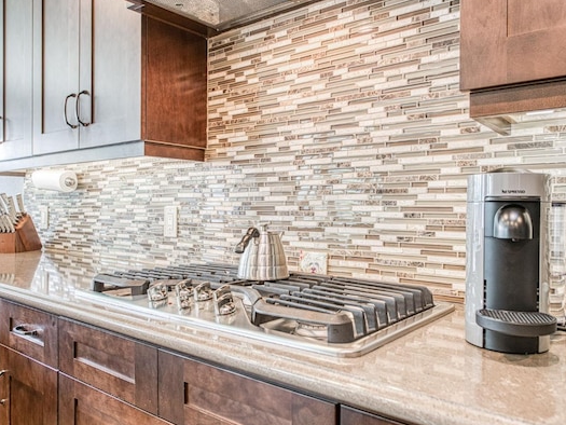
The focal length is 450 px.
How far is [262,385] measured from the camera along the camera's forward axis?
72cm

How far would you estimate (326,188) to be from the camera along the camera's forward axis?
52.9 inches

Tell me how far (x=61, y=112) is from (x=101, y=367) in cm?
117

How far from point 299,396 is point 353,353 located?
10cm

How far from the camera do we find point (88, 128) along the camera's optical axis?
64.9 inches

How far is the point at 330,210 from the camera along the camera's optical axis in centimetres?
133

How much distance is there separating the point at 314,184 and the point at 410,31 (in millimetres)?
497

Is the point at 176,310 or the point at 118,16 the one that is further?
the point at 118,16

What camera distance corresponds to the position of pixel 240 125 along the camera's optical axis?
1.57m

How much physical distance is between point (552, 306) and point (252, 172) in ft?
3.22

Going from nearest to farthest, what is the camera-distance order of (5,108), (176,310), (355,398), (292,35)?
(355,398)
(176,310)
(292,35)
(5,108)

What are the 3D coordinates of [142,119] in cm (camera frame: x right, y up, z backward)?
(-45, 30, -147)

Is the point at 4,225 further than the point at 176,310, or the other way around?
the point at 4,225

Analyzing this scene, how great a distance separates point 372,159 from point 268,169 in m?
0.38

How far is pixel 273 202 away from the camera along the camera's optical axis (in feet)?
4.84

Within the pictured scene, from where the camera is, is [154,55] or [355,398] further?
[154,55]

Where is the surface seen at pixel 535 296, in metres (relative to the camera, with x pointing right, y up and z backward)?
(0.43, -0.14, -0.75)

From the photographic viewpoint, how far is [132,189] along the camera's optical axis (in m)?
1.99

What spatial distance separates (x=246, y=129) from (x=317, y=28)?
16.0 inches

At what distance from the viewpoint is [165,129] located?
5.03 ft

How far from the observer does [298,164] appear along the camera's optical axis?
1409mm

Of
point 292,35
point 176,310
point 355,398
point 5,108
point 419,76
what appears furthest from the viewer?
point 5,108

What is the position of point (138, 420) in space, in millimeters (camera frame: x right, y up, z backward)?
(-294, -422, -916)
